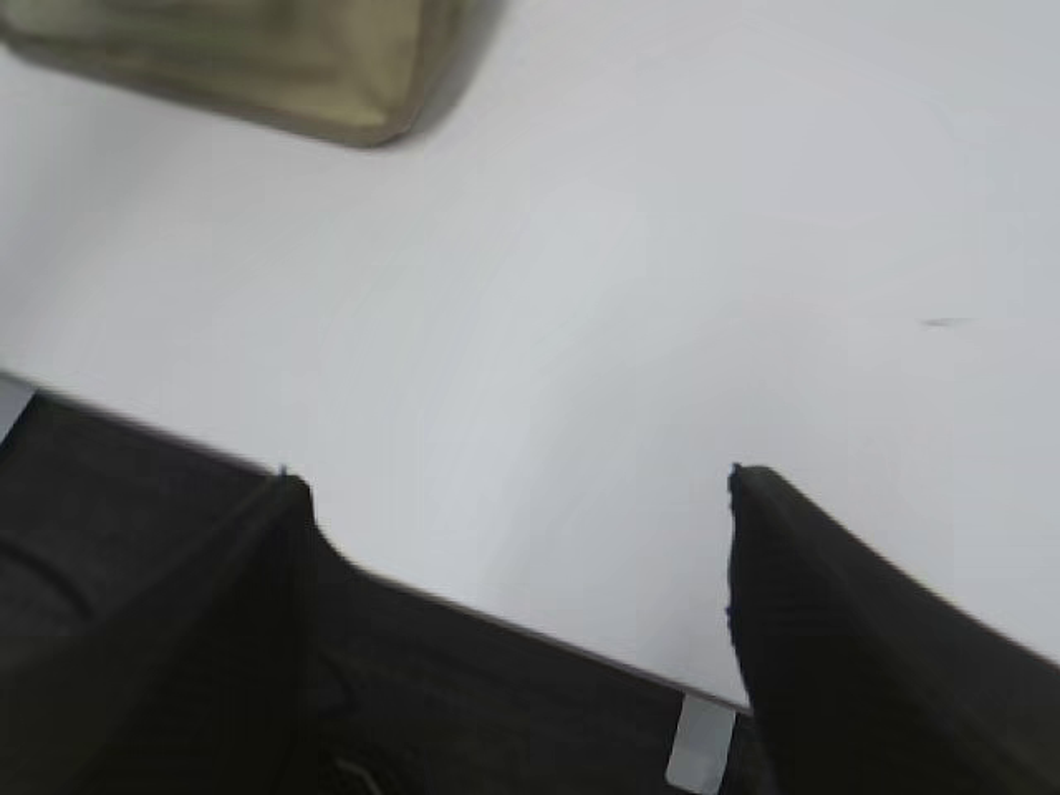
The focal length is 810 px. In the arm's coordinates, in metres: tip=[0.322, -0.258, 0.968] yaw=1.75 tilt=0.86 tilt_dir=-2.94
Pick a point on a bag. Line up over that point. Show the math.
Bag: pixel (300, 68)
Where the gripper would land: (530, 715)
Offset right in the picture ≈ -0.101 m
Offset up in the picture ≈ 0.251 m
Picture right, in the arm's axes = (cos(yaw), sin(yaw)) = (cos(1.75), sin(1.75)) = (-0.178, 0.984)
Picture up, in the arm's axes = (-sin(yaw), cos(yaw)) = (-0.984, -0.178)
Move = offset right · picture right + offset up · picture up = -0.101 · (-0.178, 0.984) + 0.251 · (-0.984, -0.178) = (-0.229, -0.144) m
Target = tip + move = (0.322, -0.258) + (-0.229, -0.144) = (0.093, -0.402) m
Length of the move = √((-0.229)² + (-0.144)²) = 0.271 m
Lined up already (within 0.02 m)? 0.271 ≥ 0.02, so no
